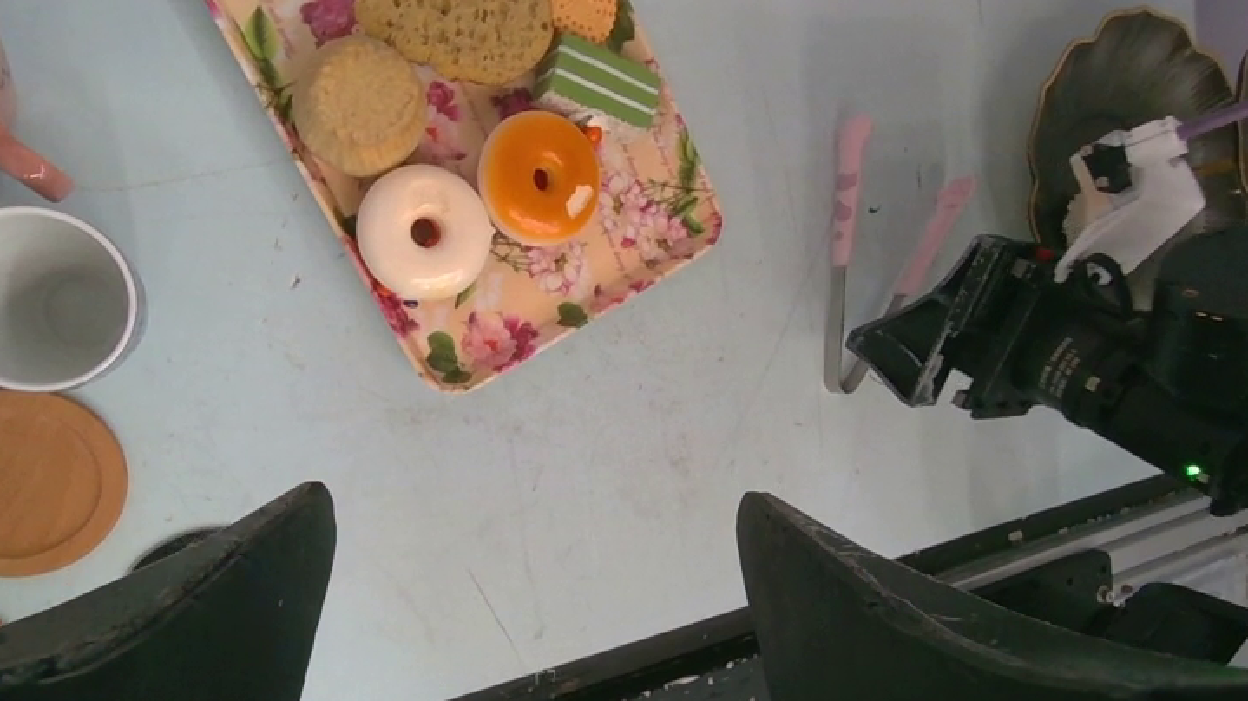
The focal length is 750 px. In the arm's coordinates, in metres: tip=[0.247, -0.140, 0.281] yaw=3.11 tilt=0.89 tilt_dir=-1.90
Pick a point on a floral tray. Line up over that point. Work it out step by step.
Floral tray: pixel (544, 290)
Going straight down, the gripper lands at: (365, 432)
Offset right in the picture: about 0.103 m
Offset up in the picture: about 0.079 m
Picture right, in the arm's axes = (cos(yaw), sin(yaw)) = (cos(3.11), sin(3.11)) = (-1.000, 0.032)
Picture up, in the arm's axes = (-sin(yaw), cos(yaw)) = (-0.032, -1.000)
Move = offset right * picture right + offset up * picture up = 0.103 * (-1.000, 0.032) + 0.079 * (-0.032, -1.000) = (-0.106, -0.076) m
New position = tip + move = (0.247, -0.140) + (-0.106, -0.076) = (0.141, -0.216) m
Distance to move = sqrt((-0.106)^2 + (-0.076)^2) = 0.130 m
Lined up already (within 0.02 m)? 0.130 >= 0.02, so no
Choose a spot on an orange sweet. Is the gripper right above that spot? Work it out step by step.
Orange sweet: pixel (538, 157)
Going straight down, the gripper lands at: (365, 432)
Offset right in the picture: about 0.086 m
Offset up in the picture: about 0.145 m
Picture right, in the arm's axes = (cos(yaw), sin(yaw)) = (cos(3.11), sin(3.11)) = (-1.000, 0.032)
Picture up, in the arm's axes = (-sin(yaw), cos(yaw)) = (-0.032, -1.000)
Move = offset right * picture right + offset up * picture up = 0.086 * (-1.000, 0.032) + 0.145 * (-0.032, -1.000) = (-0.091, -0.142) m
New position = tip + move = (0.247, -0.140) + (-0.091, -0.142) = (0.156, -0.282) m
Distance to move = sqrt((-0.091)^2 + (-0.142)^2) = 0.169 m
Lined up (within 0.02 m)? 0.169 >= 0.02, so no
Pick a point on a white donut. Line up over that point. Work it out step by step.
White donut: pixel (420, 191)
Going straight down, the gripper lands at: (365, 432)
Offset right in the picture: about 0.024 m
Offset up in the picture: about 0.122 m
Picture right, in the arm's axes = (cos(yaw), sin(yaw)) = (cos(3.11), sin(3.11)) = (-1.000, 0.032)
Picture up, in the arm's axes = (-sin(yaw), cos(yaw)) = (-0.032, -1.000)
Move = offset right * picture right + offset up * picture up = 0.024 * (-1.000, 0.032) + 0.122 * (-0.032, -1.000) = (-0.028, -0.121) m
New position = tip + move = (0.247, -0.140) + (-0.028, -0.121) = (0.219, -0.261) m
Distance to move = sqrt((-0.028)^2 + (-0.121)^2) = 0.124 m
Lined up already (within 0.02 m)? 0.124 >= 0.02, so no
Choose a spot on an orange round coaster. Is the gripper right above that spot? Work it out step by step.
Orange round coaster: pixel (13, 481)
Going straight down, the gripper lands at: (365, 432)
Offset right in the picture: about -0.163 m
Offset up in the picture: about -0.019 m
Picture right, in the arm's axes = (cos(yaw), sin(yaw)) = (cos(3.11), sin(3.11)) = (-1.000, 0.032)
Picture up, in the arm's axes = (-sin(yaw), cos(yaw)) = (-0.032, -1.000)
Move = offset right * picture right + offset up * picture up = -0.163 * (-1.000, 0.032) + (-0.019) * (-0.032, -1.000) = (0.164, 0.014) m
New position = tip + move = (0.247, -0.140) + (0.164, 0.014) = (0.411, -0.126) m
Distance to move = sqrt(0.164^2 + 0.014^2) = 0.165 m
Lined up (within 0.02 m)? 0.165 >= 0.02, so no
